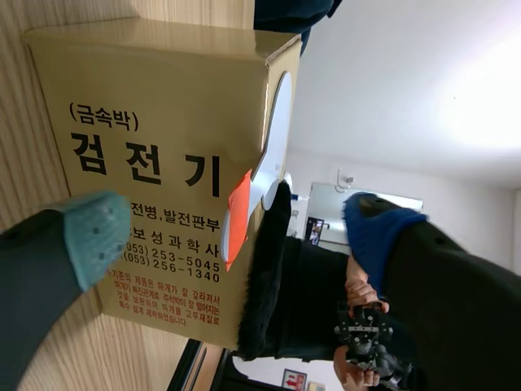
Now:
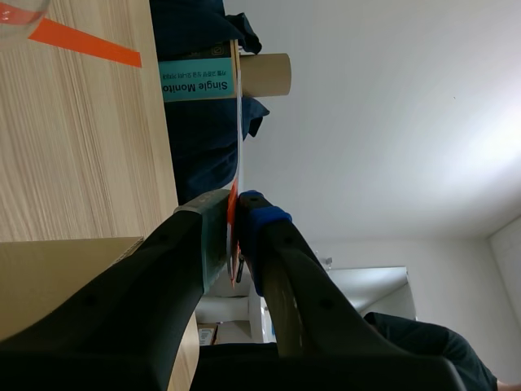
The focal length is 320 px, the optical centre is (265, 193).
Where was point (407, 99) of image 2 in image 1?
[494, 14]
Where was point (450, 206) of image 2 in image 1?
[489, 149]
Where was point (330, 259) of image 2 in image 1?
[351, 178]
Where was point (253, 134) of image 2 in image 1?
[329, 16]
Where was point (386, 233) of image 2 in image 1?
[413, 164]
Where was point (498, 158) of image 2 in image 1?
out of view
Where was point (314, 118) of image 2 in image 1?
[382, 19]
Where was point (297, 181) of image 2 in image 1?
[341, 90]
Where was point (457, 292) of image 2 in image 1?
[463, 233]
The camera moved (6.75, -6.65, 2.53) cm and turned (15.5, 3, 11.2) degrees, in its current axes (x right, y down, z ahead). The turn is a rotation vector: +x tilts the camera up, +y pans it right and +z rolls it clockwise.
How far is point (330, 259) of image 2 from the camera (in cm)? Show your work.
Same point in image 1: (351, 178)
Lens distortion: small
Corrected for the turn = (351, 178) rotated by (-15.5, -3, -11.2) degrees = (339, 250)
Shift in x = 339 - 330 = 9 px, too small to triangulate
Depth by eye ~ 250.9 cm
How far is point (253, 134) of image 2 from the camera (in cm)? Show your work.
Same point in image 1: (329, 16)
Lens distortion: small
Corrected for the turn = (329, 16) rotated by (-15.5, -3, -11.2) degrees = (282, 111)
Shift in x = 282 - 253 = 29 px
Pixels from centre = 282 - 265 = 17 px
Depth = (focal length * move right - pixels from centre * move ahead) / shift = (320 * 6.75 - 17 * 2.53) / 29 = (2160 - 43.01) / 29 = 2116.99 / 29 = 73.0 cm
